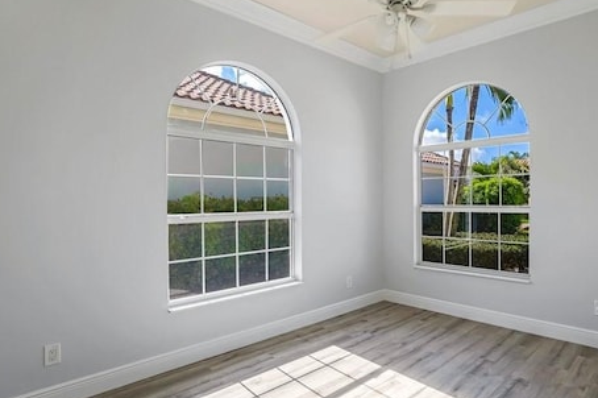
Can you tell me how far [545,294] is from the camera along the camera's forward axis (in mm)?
3146

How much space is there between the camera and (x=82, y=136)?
2.59 m

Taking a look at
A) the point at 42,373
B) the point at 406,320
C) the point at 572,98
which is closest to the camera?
the point at 42,373

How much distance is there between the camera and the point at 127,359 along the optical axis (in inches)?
108

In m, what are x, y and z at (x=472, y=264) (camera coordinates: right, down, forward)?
(1.77, 0.67, 3.75)

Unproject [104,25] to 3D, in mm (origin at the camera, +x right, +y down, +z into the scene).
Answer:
(-1232, -1118, 2680)

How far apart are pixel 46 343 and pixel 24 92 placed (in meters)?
1.45

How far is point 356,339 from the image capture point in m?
3.33

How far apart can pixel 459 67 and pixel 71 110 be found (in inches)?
131

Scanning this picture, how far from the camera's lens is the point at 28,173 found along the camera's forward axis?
7.95 ft

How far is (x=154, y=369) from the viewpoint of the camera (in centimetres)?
285

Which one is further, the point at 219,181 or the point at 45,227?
the point at 219,181

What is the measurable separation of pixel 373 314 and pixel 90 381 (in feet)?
8.23

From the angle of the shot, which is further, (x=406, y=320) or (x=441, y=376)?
(x=406, y=320)

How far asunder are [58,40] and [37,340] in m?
1.78

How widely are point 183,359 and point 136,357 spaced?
337 mm

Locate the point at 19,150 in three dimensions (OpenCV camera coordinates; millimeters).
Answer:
(-1557, -271, 2401)

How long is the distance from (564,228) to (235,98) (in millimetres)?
3025

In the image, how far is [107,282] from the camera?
268cm

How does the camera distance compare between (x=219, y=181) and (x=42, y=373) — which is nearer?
(x=42, y=373)

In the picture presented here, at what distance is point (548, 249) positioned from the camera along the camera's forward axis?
123 inches

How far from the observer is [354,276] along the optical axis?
13.8 feet

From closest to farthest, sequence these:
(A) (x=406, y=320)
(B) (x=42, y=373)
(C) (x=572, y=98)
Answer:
(B) (x=42, y=373) < (C) (x=572, y=98) < (A) (x=406, y=320)
